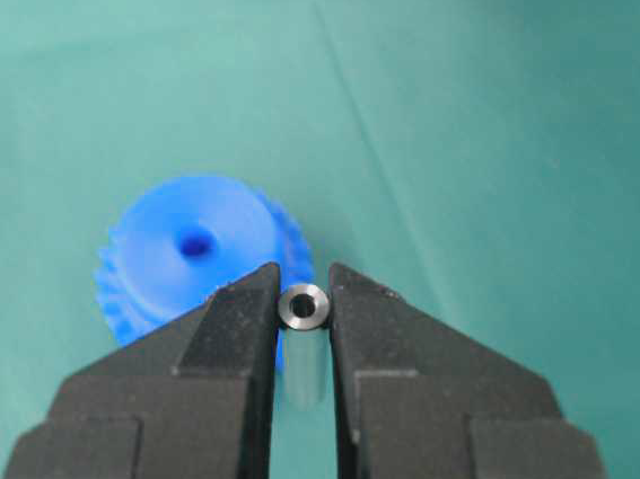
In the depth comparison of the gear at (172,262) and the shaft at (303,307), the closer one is the shaft.
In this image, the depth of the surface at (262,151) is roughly 33.7 cm.
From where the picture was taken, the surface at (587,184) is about 32.4 cm away.
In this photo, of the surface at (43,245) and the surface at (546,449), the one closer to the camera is the surface at (546,449).
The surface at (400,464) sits 8.1 cm from the camera.
